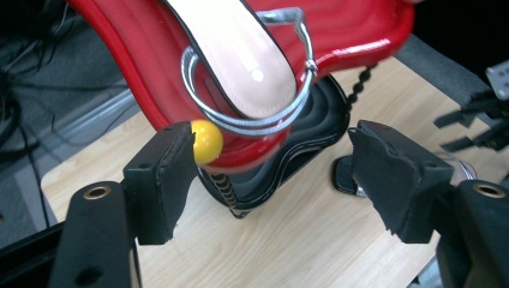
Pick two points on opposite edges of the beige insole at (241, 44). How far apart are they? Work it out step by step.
Physical size ≈ 4.5 cm
Endpoints: (210, 64), (264, 30)
Size in pixels = √((264 − 210)² + (64 − 30)²) = 64 px
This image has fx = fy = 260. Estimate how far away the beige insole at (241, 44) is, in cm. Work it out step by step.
Depth = focal length × physical size / size in pixels = 260 × 4.5 / 64 = 18.3 cm
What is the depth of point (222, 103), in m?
0.187
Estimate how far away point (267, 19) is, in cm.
18.9
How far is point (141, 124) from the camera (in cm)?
58.0
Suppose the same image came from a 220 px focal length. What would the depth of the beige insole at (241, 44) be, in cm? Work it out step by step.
Depth = focal length × physical size / size in pixels = 220 × 4.5 / 64 = 15.5 cm
